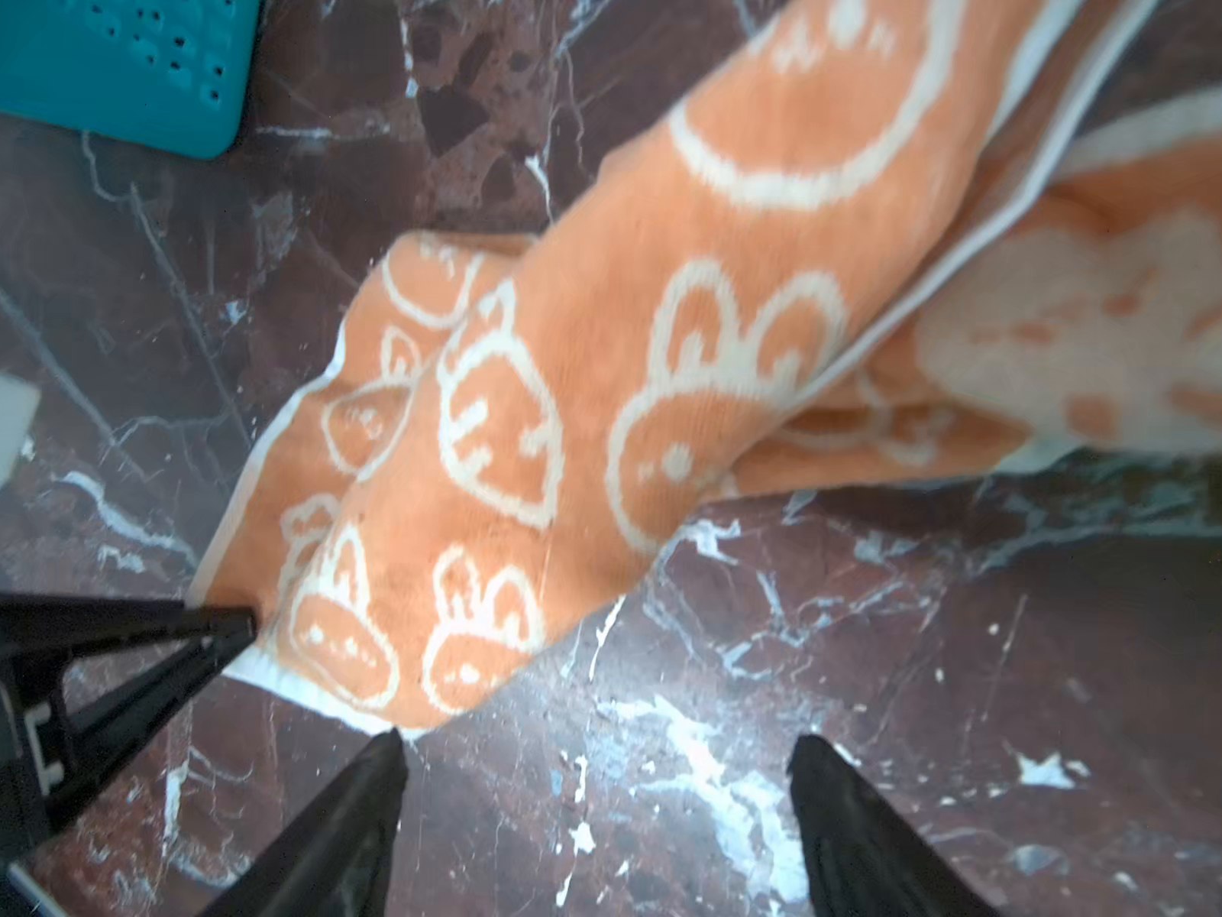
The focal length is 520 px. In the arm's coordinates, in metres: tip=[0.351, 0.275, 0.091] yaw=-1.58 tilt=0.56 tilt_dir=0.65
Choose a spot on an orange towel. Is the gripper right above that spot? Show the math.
Orange towel: at (851, 281)
Where the gripper would land: (673, 617)
Offset right in the image ≈ 0.044 m
Offset up in the image ≈ 0.081 m
Image right, in the arm's axes = (cos(yaw), sin(yaw)) = (cos(-1.58), sin(-1.58)) = (-0.009, -1.000)
Image up, in the arm's axes = (-sin(yaw), cos(yaw)) = (1.000, -0.009)
Move = offset right * image right + offset up * image up = 0.044 * (-0.009, -1.000) + 0.081 * (1.000, -0.009) = (0.081, -0.045) m
New position = tip + move = (0.351, 0.275) + (0.081, -0.045) = (0.432, 0.230) m
Length of the move = sqrt(0.081^2 + (-0.045)^2) = 0.093 m
Lined up (within 0.02 m)? 0.093 >= 0.02, so no
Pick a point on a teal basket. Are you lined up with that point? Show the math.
Teal basket: at (117, 68)
Where the gripper would land: (673, 617)
Offset right in the image ≈ -0.177 m
Offset up in the image ≈ 0.171 m
Image right, in the arm's axes = (cos(yaw), sin(yaw)) = (cos(-1.58), sin(-1.58)) = (-0.009, -1.000)
Image up, in the arm's axes = (-sin(yaw), cos(yaw)) = (1.000, -0.009)
Move = offset right * image right + offset up * image up = -0.177 * (-0.009, -1.000) + 0.171 * (1.000, -0.009) = (0.173, 0.175) m
New position = tip + move = (0.351, 0.275) + (0.173, 0.175) = (0.524, 0.450) m
Length of the move = sqrt(0.173^2 + 0.175^2) = 0.246 m
Lined up (within 0.02 m)? 0.246 >= 0.02, so no
